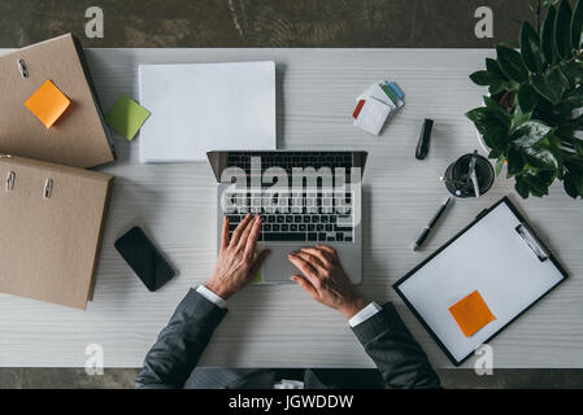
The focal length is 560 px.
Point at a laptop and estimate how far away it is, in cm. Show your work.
Location: (294, 202)
Endpoints: (214, 175), (361, 227)
Span in pixels = sqrt((361 - 214)^2 + (227 - 175)^2) = 156 px
Physical span ≈ 33.4 cm
Depth = focal length * physical span / span in pixels = 560 * 33.4 / 156 = 119.9 cm
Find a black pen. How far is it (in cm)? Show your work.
Location: (431, 223)
Endpoints: (413, 249), (451, 196)
Span in pixels = sqrt((451 - 413)^2 + (249 - 196)^2) = 65 px
Physical span ≈ 14.0 cm
Depth = focal length * physical span / span in pixels = 560 * 14.0 / 65 = 120.6 cm
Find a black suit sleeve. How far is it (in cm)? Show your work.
Location: (181, 343)
Endpoints: (151, 387), (209, 301)
Span in pixels = sqrt((209 - 151)^2 + (387 - 301)^2) = 104 px
Physical span ≈ 21.6 cm
Depth = focal length * physical span / span in pixels = 560 * 21.6 / 104 = 116.3 cm
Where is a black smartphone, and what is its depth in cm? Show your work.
Location: (144, 258)
Endpoints: (125, 234), (164, 283)
Span in pixels = sqrt((164 - 125)^2 + (283 - 234)^2) = 63 px
Physical span ≈ 13.6 cm
Depth = focal length * physical span / span in pixels = 560 * 13.6 / 63 = 120.9 cm
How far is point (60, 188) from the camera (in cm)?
114.2
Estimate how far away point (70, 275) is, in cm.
115.4
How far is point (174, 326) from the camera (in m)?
1.17
